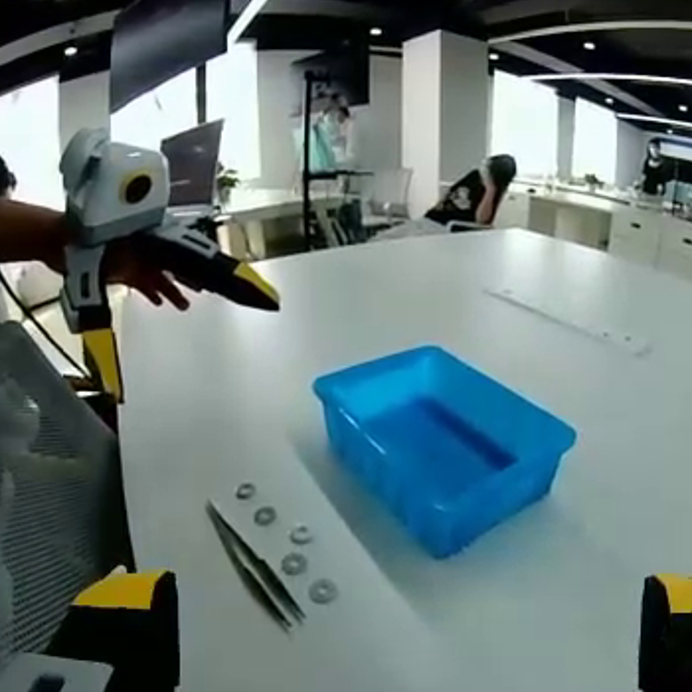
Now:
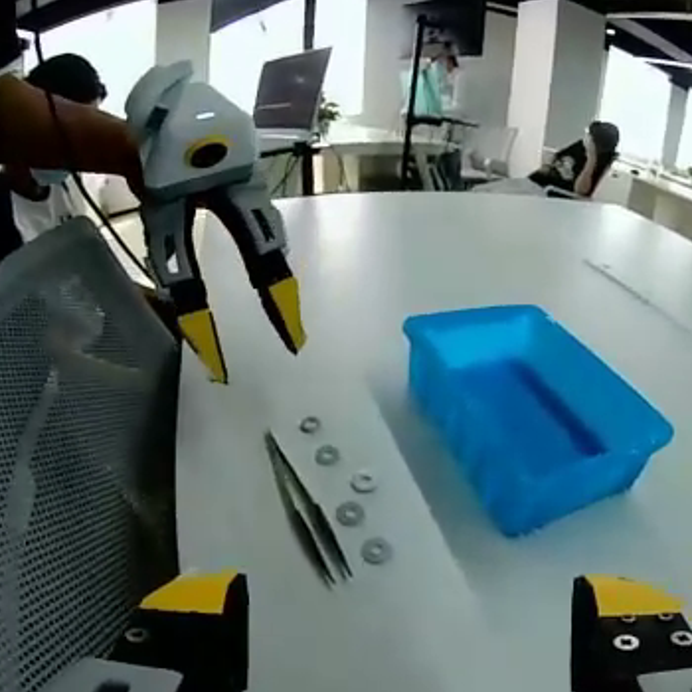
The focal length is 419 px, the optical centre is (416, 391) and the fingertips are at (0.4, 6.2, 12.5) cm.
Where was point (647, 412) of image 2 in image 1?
[549, 422]
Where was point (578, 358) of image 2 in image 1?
[479, 386]
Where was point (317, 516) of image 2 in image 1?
[265, 570]
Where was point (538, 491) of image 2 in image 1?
[451, 512]
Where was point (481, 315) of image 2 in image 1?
[384, 364]
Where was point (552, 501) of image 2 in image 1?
[471, 520]
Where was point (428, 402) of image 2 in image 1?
[345, 452]
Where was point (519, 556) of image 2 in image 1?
[451, 575]
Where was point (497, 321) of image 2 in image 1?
[400, 367]
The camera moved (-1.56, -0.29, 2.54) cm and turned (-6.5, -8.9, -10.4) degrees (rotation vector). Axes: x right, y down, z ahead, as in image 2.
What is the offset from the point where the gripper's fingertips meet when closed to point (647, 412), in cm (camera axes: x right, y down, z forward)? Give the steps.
Same point in image 1: (549, 422)
Lens distortion: too large to triangulate
Depth ≈ 23.9 cm
Right of the camera ≈ 14.8 cm
Down from the camera ≈ 1.3 cm
Offset = (right, down, depth) − fingertips = (14.8, 1.3, 23.9) − (0.4, 6.2, 12.5) = (14.4, -4.9, 11.4) cm
If I closed now, would that point be between the fingertips? no
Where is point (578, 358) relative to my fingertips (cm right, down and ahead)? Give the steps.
Same point in image 1: (479, 386)
Lens distortion: too large to triangulate
Depth ≈ 29.3 cm
Right of the camera ≈ 12.0 cm
Down from the camera ≈ -2.4 cm
Offset = (right, down, depth) − fingertips = (12.0, -2.4, 29.3) − (0.4, 6.2, 12.5) = (11.6, -8.6, 16.8) cm
If I closed now, would that point be between the fingertips? no
